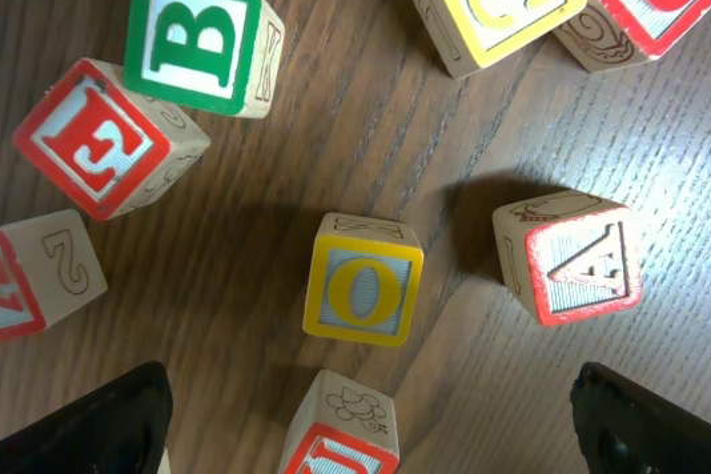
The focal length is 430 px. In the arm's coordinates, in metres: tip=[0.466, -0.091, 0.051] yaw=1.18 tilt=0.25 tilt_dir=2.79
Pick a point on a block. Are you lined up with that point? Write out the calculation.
Block: at (111, 140)
Where the gripper would land: (364, 336)
Error right in the image ≈ -0.064 m
Error up in the image ≈ 0.053 m
Image right, in the arm's axes = (cos(yaw), sin(yaw)) = (cos(1.18), sin(1.18)) = (0.381, 0.925)
Image up, in the arm's axes = (-sin(yaw), cos(yaw)) = (-0.925, 0.381)
Move = error right × image right + error up × image up = -0.064 × (0.381, 0.925) + 0.053 × (-0.925, 0.381) = (-0.073, -0.039) m
Target = tip + move = (0.466, -0.091) + (-0.073, -0.039) = (0.393, -0.130) m
Distance to move = √((-0.073)² + (-0.039)²) = 0.083 m
Lined up (within 0.02 m)? 0.083 ≥ 0.02, so no
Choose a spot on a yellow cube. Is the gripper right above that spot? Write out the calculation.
Yellow cube: at (483, 25)
Where the gripper would land: (364, 336)
Error right in the image ≈ 0.027 m
Error up in the image ≈ 0.081 m
Image right, in the arm's axes = (cos(yaw), sin(yaw)) = (cos(1.18), sin(1.18)) = (0.381, 0.925)
Image up, in the arm's axes = (-sin(yaw), cos(yaw)) = (-0.925, 0.381)
Move = error right × image right + error up × image up = 0.027 × (0.381, 0.925) + 0.081 × (-0.925, 0.381) = (-0.065, 0.056) m
Target = tip + move = (0.466, -0.091) + (-0.065, 0.056) = (0.401, -0.035) m
Distance to move = √((-0.065)² + 0.056²) = 0.086 m
Lined up (within 0.02 m)? 0.086 ≥ 0.02, so no
